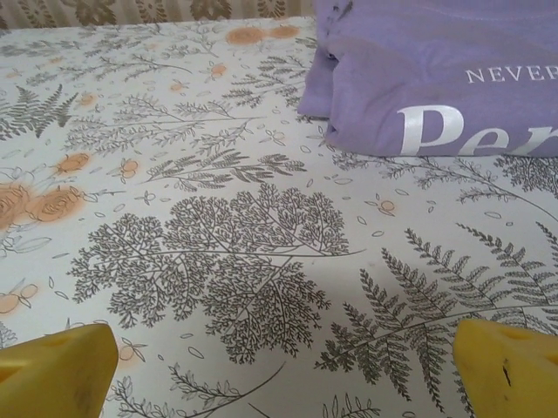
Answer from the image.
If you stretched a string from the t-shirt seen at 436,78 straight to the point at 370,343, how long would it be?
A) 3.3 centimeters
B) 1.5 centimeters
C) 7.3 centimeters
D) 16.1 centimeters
D
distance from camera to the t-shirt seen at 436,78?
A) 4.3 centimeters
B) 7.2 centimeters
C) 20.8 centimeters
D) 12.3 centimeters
C
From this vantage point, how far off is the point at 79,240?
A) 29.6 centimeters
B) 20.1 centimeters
B
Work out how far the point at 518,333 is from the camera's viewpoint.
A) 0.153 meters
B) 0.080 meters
B
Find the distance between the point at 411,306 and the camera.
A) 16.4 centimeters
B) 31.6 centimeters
A
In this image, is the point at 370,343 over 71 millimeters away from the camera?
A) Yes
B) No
A
